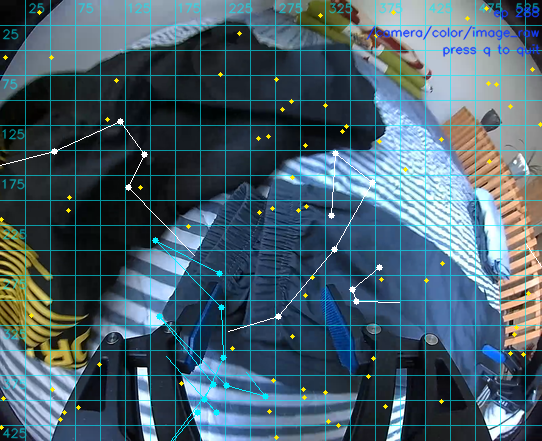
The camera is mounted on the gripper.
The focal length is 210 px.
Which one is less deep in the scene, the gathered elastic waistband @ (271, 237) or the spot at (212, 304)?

the spot at (212, 304)

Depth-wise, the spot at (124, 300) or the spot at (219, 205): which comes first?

the spot at (124, 300)

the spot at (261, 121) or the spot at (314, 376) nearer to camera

the spot at (314, 376)

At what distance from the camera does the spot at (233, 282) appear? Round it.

approx. 0.14 m

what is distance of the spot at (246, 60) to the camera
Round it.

approx. 0.16 m

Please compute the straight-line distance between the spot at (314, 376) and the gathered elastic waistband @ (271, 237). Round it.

approx. 0.13 m

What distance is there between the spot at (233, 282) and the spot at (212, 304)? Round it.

approx. 0.05 m

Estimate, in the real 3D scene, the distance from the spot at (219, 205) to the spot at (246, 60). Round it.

approx. 0.16 m

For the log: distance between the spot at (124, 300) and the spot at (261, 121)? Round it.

approx. 0.19 m

